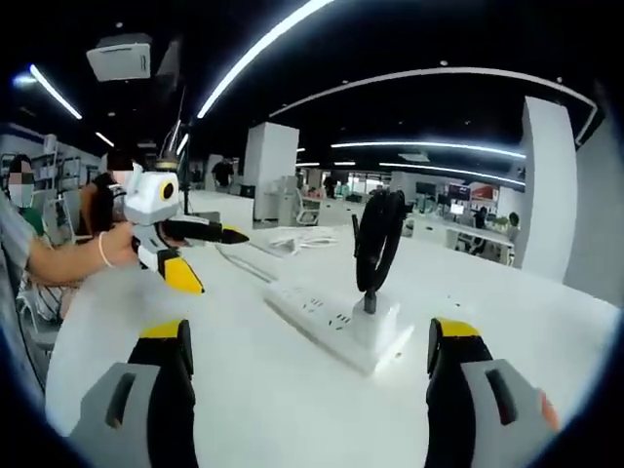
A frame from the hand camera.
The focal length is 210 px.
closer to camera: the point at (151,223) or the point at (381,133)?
The point at (151,223)

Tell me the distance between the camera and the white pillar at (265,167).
424 cm

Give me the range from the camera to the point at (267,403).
13 cm

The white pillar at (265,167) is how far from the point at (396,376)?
450 cm

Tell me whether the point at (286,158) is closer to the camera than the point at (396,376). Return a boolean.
False

